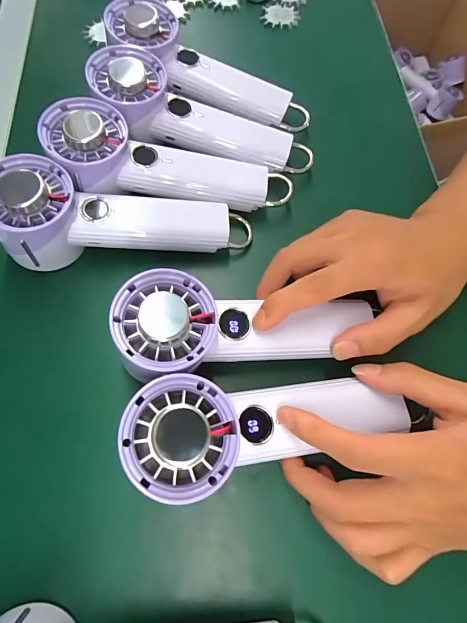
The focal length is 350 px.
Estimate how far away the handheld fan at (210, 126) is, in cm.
30.1
